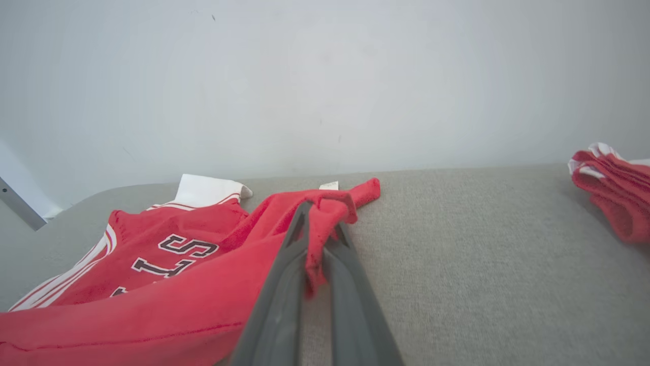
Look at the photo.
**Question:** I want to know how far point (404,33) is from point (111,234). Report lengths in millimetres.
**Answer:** 507 millimetres.

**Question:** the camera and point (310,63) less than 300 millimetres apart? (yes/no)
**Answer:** No.

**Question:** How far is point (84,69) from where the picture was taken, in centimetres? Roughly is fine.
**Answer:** 53 centimetres.

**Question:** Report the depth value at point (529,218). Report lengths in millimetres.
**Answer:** 236 millimetres.

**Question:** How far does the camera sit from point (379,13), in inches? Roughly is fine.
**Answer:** 15 inches.

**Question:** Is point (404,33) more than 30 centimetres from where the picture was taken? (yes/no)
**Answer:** Yes.

